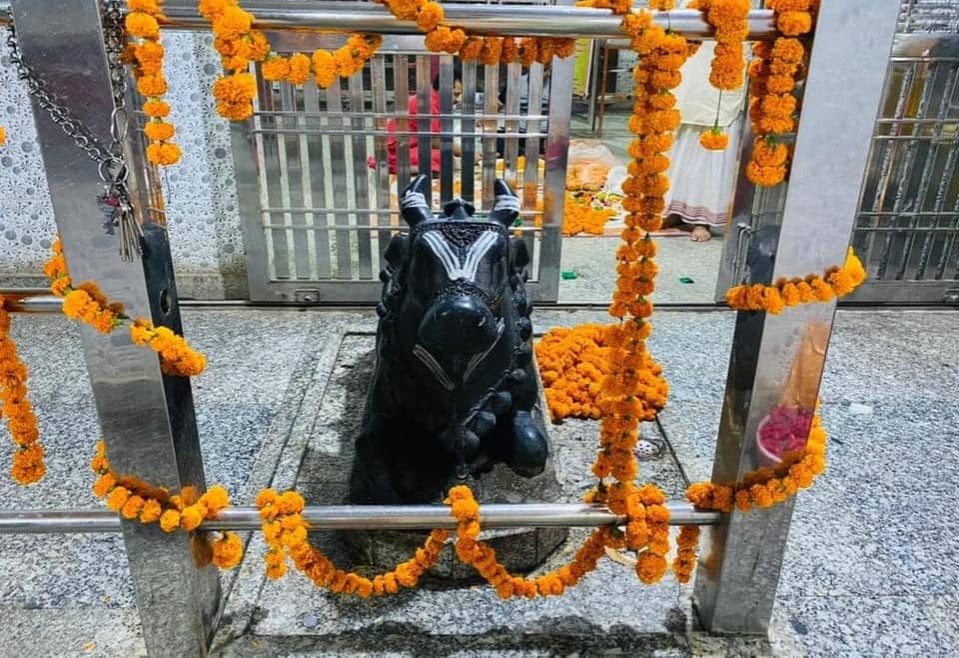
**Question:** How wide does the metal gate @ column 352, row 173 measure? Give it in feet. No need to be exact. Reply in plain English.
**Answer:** Best guess: 4 feet.

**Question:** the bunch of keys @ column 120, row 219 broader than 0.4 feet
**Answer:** no

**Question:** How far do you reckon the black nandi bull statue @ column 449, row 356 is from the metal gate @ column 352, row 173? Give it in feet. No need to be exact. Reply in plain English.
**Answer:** ~6 feet

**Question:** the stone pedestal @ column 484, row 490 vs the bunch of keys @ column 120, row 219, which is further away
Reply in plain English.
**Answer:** It would be the stone pedestal.

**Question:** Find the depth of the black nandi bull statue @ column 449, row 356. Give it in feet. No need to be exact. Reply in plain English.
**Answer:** I'd say 6 feet.

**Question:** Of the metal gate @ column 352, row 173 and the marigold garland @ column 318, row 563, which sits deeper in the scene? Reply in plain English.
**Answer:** The metal gate is further.

